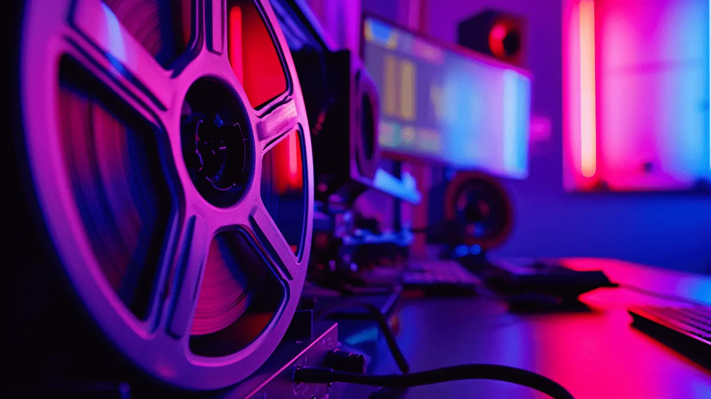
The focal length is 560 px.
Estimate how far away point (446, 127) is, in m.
1.628
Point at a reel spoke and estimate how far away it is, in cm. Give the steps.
Position in the image: (189, 273)
Edge pixels: (176, 336), (199, 216)
Apparent span = sqrt((199 - 176)**2 + (336 - 216)**2) = 122 px
True span ~ 8.2 cm
Depth = focal length * true span / apparent span = 560 * 8.2 / 122 = 37.6 cm
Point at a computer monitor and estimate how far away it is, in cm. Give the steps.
Position in the image: (447, 102)
Edge pixels: (362, 47), (527, 154)
Apparent span = sqrt((527 - 362)**2 + (154 - 47)**2) = 197 px
True span ~ 57.4 cm
Depth = focal length * true span / apparent span = 560 * 57.4 / 197 = 163.2 cm
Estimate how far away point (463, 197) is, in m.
1.910
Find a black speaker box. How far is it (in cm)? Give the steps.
Position in the image: (340, 122)
Edge pixels: (331, 53), (350, 202)
Apparent span = sqrt((350 - 331)**2 + (202 - 53)**2) = 150 px
True span ~ 22.4 cm
Depth = focal length * true span / apparent span = 560 * 22.4 / 150 = 83.6 cm
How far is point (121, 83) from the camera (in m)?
0.340
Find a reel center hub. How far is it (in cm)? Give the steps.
Position in the image: (216, 143)
Edge pixels: (206, 79), (226, 206)
Apparent span = sqrt((226 - 206)**2 + (206 - 79)**2) = 129 px
True span ~ 10.0 cm
Depth = focal length * true span / apparent span = 560 * 10.0 / 129 = 43.4 cm
